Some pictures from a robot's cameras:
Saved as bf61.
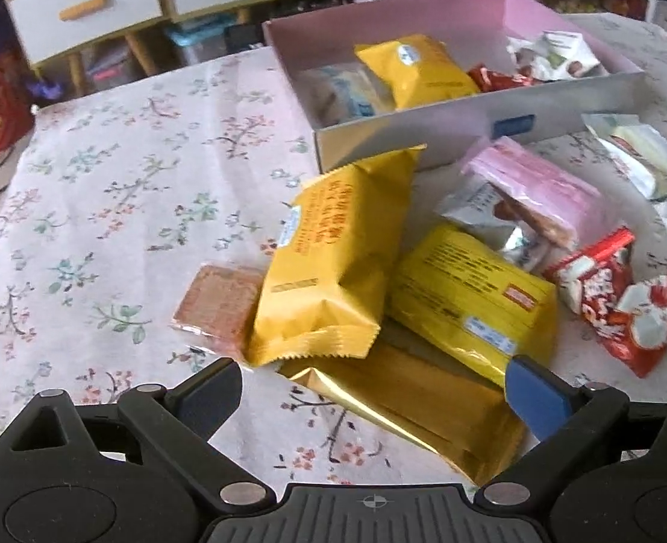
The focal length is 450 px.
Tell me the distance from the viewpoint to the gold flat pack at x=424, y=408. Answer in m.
0.168 m

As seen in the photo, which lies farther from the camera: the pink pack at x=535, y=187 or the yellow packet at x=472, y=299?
the pink pack

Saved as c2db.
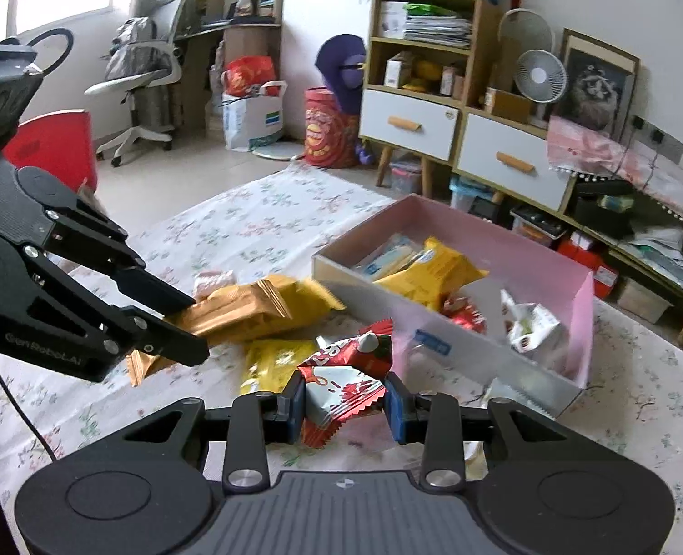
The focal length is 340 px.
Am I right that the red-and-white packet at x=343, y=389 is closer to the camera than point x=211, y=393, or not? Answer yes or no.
yes

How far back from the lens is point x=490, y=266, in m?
0.379 m

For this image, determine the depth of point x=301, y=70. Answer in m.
1.521 m

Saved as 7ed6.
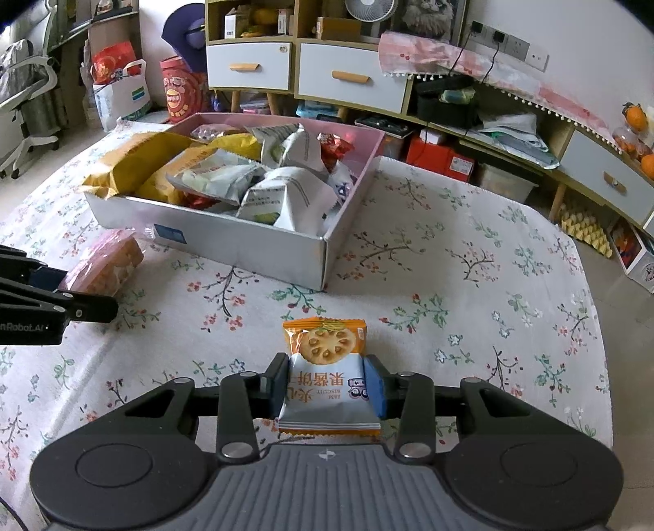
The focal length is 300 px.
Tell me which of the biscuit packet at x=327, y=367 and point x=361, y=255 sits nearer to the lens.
the biscuit packet at x=327, y=367

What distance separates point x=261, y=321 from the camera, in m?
0.189 m

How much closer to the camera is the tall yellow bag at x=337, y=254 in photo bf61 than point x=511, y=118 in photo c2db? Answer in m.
0.682 m

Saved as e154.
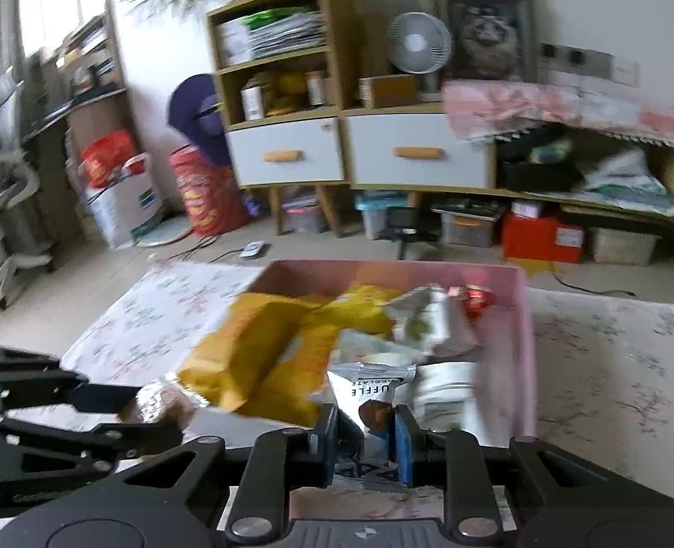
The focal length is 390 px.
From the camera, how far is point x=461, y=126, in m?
0.867 m

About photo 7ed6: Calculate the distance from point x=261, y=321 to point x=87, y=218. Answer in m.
0.253 m

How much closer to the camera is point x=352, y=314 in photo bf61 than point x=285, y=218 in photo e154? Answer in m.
1.145 m

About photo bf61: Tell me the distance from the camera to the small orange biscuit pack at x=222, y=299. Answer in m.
0.200 m

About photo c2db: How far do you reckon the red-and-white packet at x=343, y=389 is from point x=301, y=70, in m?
1.806 m

